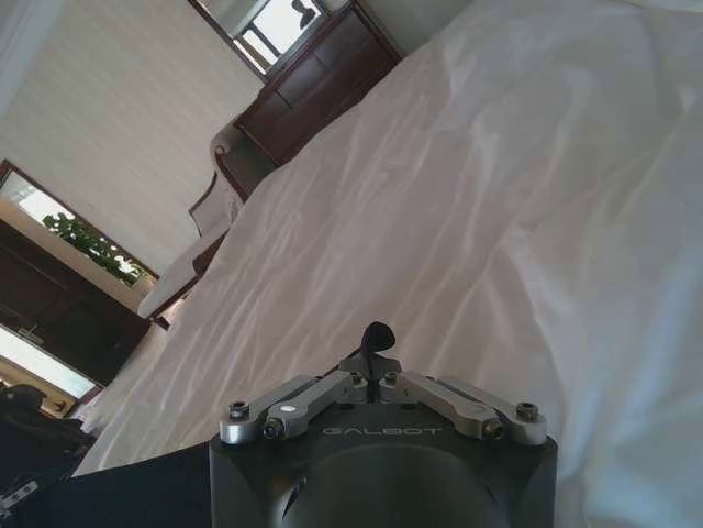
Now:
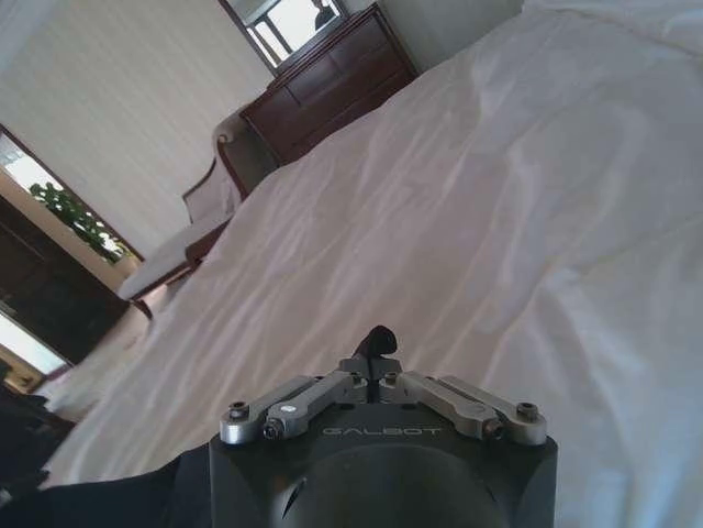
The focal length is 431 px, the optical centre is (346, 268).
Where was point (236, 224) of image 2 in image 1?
[235, 230]
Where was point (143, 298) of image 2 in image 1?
[162, 315]
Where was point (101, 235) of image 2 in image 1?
[116, 259]
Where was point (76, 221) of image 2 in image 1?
[91, 247]
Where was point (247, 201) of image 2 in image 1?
[244, 207]
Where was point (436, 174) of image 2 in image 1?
[409, 156]
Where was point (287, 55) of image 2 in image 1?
[275, 59]
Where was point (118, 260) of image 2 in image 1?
[134, 280]
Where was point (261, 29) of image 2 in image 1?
[249, 37]
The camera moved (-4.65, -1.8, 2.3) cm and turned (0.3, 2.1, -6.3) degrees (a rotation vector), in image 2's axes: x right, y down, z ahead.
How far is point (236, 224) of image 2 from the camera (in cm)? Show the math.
Match in image 1: (235, 230)
Lens distortion: small
With the camera's turn undone = (235, 230) rotated by (-0.3, -2.1, 6.3) degrees = (223, 219)
Disparity in x = 223 - 236 = -13 px
Pixels from centre = 223 - 346 = -123 px
Depth = (focal length × move right - pixels from centre × move ahead) / disparity = (431 × (-4.65) - (-123) × 2.3) / (-13) = (-2004.15 - (-282.9)) / (-13) = -1721.25 / (-13) = 132.4 cm
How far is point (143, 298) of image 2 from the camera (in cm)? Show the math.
Match in image 1: (162, 315)
Lens distortion: small
With the camera's turn undone = (162, 315) rotated by (-0.3, -2.1, 6.3) degrees = (139, 296)
Disparity in x = 139 - 143 = -4 px, too small to triangulate
Depth ≈ 387.6 cm
